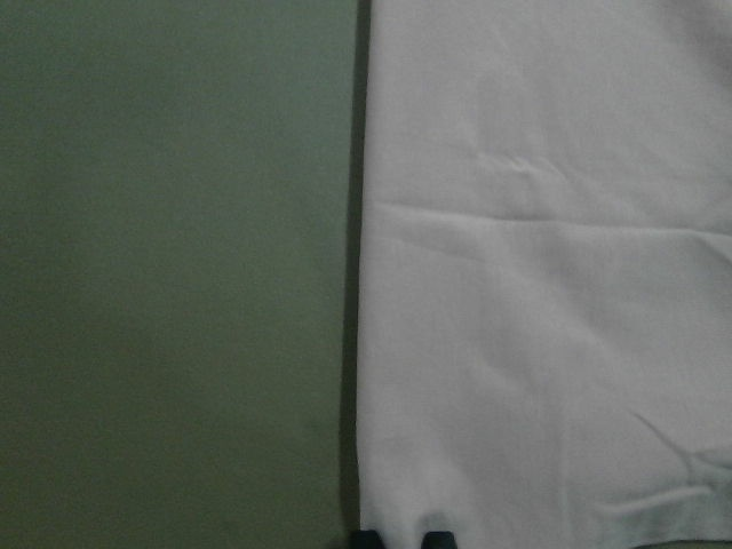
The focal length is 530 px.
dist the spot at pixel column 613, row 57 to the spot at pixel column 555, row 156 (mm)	47
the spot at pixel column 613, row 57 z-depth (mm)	197
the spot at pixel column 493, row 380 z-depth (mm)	173
